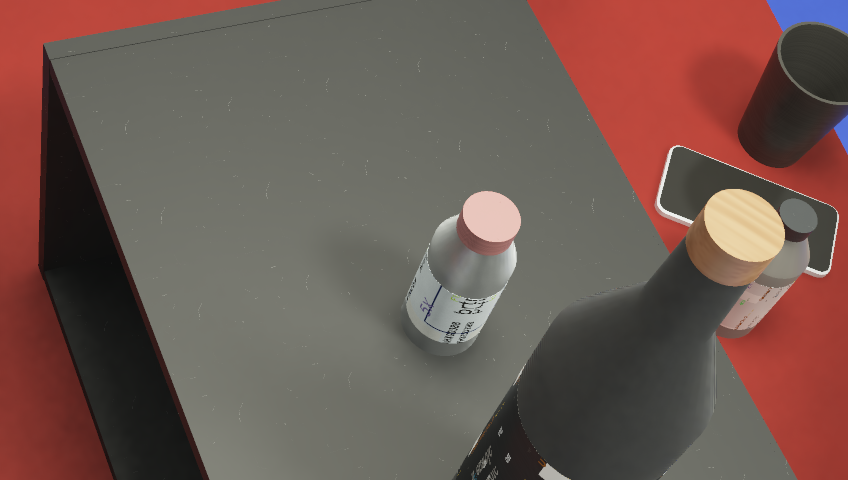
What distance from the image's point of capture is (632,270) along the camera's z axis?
861 mm

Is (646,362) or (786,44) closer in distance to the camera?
(646,362)

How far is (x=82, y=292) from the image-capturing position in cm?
104.2

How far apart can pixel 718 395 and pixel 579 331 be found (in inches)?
10.81

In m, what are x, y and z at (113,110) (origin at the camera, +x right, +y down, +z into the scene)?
(-0.178, -0.074, 0.835)

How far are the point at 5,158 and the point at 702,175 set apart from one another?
22.50 inches

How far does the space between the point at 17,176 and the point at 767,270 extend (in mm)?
567

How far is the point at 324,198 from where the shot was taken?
2.745 feet

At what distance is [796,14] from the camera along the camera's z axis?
8.852 ft

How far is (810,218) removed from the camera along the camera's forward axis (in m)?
1.070

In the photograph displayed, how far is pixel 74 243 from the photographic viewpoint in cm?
102.8

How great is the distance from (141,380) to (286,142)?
0.255 meters

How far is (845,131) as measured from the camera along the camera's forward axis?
2570 mm

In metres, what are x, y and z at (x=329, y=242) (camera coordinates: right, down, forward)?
(-0.053, 0.001, 0.822)

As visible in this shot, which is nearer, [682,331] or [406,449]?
[682,331]

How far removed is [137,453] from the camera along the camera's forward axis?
98.8cm

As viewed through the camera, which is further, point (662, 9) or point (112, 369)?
point (662, 9)
